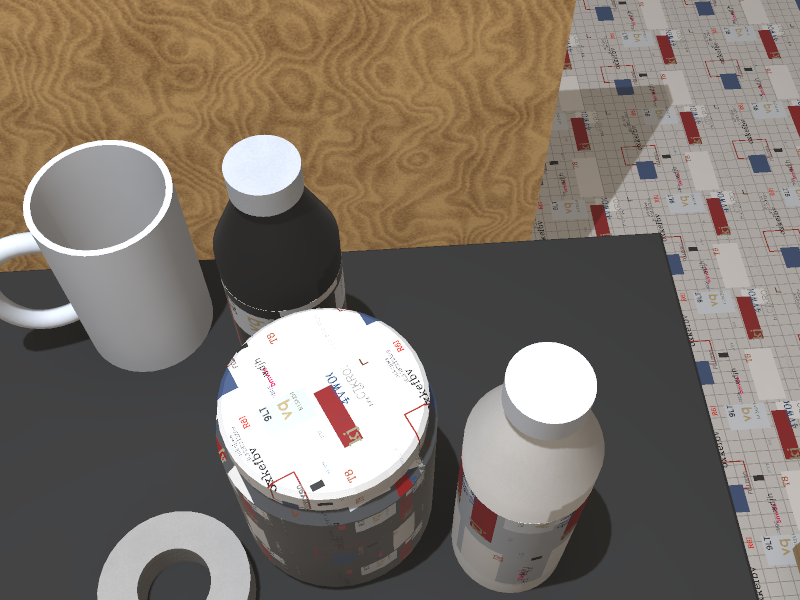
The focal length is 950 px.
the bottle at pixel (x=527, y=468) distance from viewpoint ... 325 mm
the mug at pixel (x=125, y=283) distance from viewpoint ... 422 mm
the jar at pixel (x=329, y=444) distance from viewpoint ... 350 mm
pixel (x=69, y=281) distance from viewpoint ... 424 mm
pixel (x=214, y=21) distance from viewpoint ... 739 mm
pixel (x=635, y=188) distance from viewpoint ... 1421 mm
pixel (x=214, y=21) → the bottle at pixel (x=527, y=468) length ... 532 mm
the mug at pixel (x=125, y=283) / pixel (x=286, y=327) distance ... 91 mm
